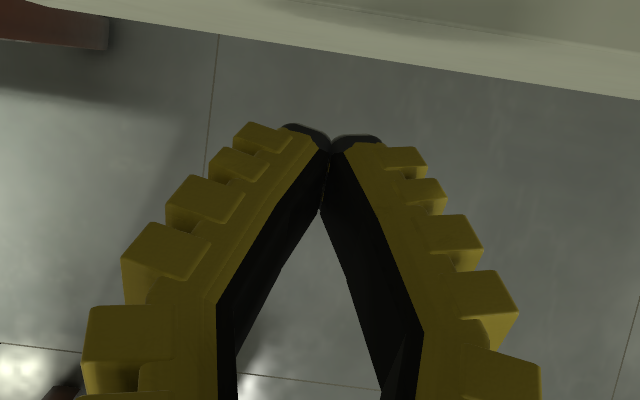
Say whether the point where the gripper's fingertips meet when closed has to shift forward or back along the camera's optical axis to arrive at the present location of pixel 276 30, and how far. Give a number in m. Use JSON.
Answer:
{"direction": "forward", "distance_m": 0.106}

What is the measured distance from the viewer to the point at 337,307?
1.032 m

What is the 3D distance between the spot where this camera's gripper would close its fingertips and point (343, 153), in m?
0.013

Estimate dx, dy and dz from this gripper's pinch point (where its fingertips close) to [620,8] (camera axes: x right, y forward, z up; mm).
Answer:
(71, 15, 47)

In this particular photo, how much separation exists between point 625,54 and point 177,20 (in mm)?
186

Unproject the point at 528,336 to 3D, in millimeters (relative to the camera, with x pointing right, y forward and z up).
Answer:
(379, 1053, -248)

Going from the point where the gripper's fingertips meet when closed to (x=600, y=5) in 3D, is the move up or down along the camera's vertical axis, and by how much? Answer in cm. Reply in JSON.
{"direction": "up", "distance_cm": 4.8}

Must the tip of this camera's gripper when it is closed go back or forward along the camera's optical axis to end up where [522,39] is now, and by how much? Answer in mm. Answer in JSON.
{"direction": "forward", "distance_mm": 18}

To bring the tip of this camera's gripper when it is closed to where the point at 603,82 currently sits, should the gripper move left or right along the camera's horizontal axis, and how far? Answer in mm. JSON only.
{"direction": "right", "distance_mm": 115}

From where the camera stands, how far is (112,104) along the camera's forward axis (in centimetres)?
95.1

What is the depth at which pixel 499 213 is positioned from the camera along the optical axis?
1005mm

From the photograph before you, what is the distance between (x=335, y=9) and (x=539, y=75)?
145 mm

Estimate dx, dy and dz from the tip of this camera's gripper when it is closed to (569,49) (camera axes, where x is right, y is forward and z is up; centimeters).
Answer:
(6.2, 2.3, 4.0)

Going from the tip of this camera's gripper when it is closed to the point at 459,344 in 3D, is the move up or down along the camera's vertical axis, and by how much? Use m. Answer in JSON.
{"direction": "down", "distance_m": 0.020}

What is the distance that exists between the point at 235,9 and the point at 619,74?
12.6cm

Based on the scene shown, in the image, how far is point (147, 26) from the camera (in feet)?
3.043

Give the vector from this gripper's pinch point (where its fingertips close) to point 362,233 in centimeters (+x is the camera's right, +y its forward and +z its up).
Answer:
(0.7, -1.3, -0.4)

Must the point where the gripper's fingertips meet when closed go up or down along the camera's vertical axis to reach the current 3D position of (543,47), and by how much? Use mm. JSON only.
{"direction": "up", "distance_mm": 42}

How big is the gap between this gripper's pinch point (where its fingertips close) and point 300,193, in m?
0.012

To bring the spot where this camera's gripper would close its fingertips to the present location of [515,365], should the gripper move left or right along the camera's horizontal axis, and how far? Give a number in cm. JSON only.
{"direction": "right", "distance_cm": 2.9}
